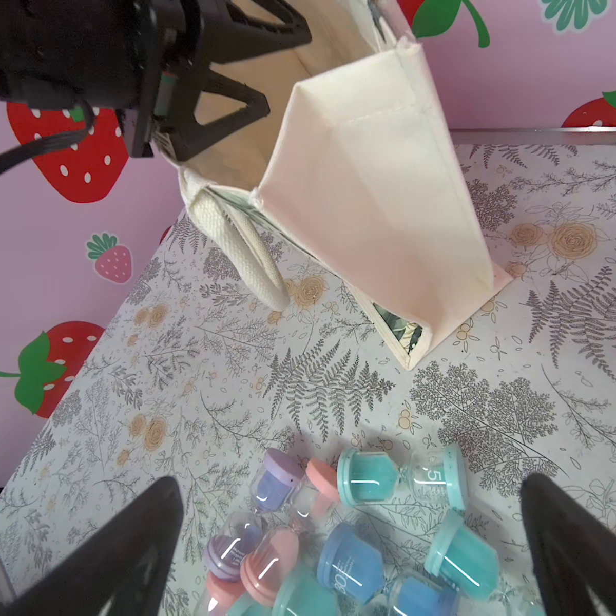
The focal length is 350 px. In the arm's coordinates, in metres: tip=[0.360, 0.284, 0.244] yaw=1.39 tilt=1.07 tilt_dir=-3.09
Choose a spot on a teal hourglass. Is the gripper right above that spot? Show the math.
Teal hourglass: pixel (395, 474)
Where the gripper would land: (458, 522)
Offset right in the image ≈ -0.048 m
Offset up in the image ≈ 0.033 m
Image right, in the arm's axes = (cos(yaw), sin(yaw)) = (cos(1.39), sin(1.39)) = (0.180, 0.984)
Image up, in the arm's axes = (-sin(yaw), cos(yaw)) = (-0.984, 0.180)
Move = offset right * image right + offset up * image up = -0.048 * (0.180, 0.984) + 0.033 * (-0.984, 0.180) = (-0.041, -0.041) m
Target = tip + move = (0.360, 0.284) + (-0.041, -0.041) = (0.319, 0.243) m
Length of the move = sqrt((-0.041)^2 + (-0.041)^2) = 0.058 m
Lined up (within 0.02 m)? 0.058 >= 0.02, so no
